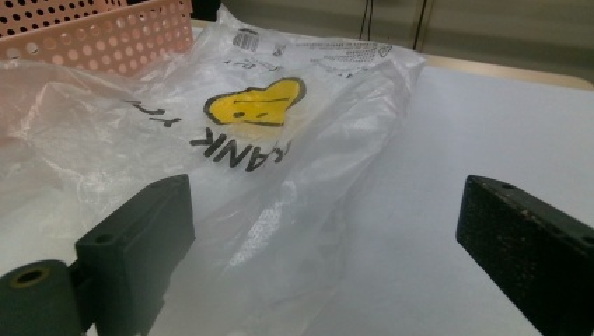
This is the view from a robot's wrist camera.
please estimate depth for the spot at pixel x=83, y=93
Maybe 31.1 cm.
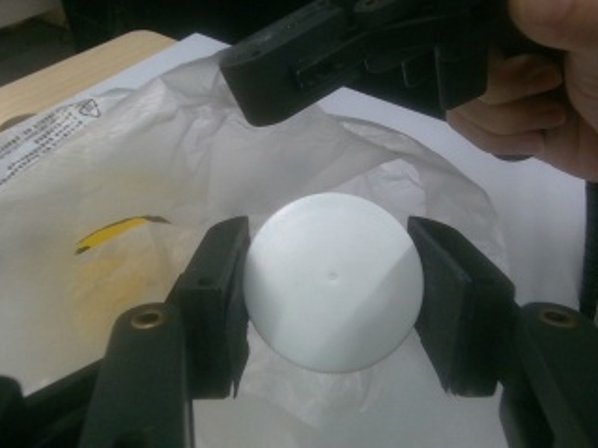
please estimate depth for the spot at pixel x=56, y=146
Maybe 32.2 cm.
